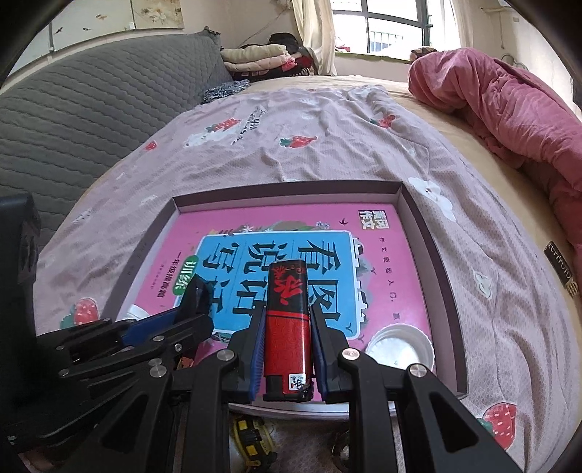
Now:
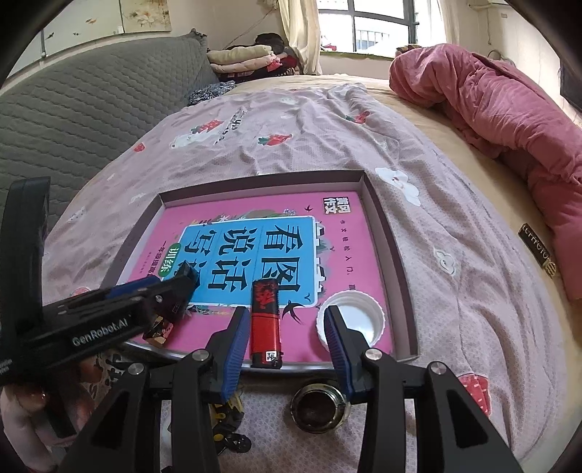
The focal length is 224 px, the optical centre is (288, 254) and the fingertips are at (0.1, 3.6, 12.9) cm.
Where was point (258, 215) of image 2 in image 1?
[287, 228]
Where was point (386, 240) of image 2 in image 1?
[432, 262]
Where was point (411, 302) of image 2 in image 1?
[461, 336]
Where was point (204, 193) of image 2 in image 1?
[223, 199]
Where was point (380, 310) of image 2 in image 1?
[429, 345]
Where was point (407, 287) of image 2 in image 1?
[458, 319]
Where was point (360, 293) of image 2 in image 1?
[409, 326]
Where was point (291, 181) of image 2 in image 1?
[322, 189]
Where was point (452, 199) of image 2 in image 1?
[487, 216]
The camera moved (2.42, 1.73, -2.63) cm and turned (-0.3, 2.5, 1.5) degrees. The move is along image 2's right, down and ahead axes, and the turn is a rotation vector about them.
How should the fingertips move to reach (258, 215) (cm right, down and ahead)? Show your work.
Same point in image 1: (287, 228)
Lens distortion: small
Without the rotation = (287, 228) rotated by (0.3, -2.5, -1.5) degrees = (277, 227)
Shift in x = 277 - 258 = 19 px
Pixels from centre = 277 - 288 = -11 px
Depth = (focal length · move right - pixels from centre · move ahead) / shift = (224 · 2.42 - (-11) · (-2.63)) / 19 = (542.08 - 28.93) / 19 = 513.15 / 19 = 27.0 cm
Right of the camera ≈ -3.8 cm
Down from the camera ≈ -4.8 cm
From the fingertips = (right, down, depth) - fingertips = (-3.8, -4.8, 27.0) - (0.1, 3.6, 12.9) = (-3.9, -8.4, 14.1) cm
Would closing now pinch that exact spot? no
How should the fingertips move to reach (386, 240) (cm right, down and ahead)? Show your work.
Same point in image 1: (432, 262)
Lens distortion: too large to triangulate
Depth by eye ≈ 19.3 cm
Right of the camera ≈ 9.1 cm
Down from the camera ≈ -1.3 cm
From the fingertips = (right, down, depth) - fingertips = (9.1, -1.3, 19.3) - (0.1, 3.6, 12.9) = (9.0, -4.9, 6.4) cm
Would closing now pinch that exact spot? no
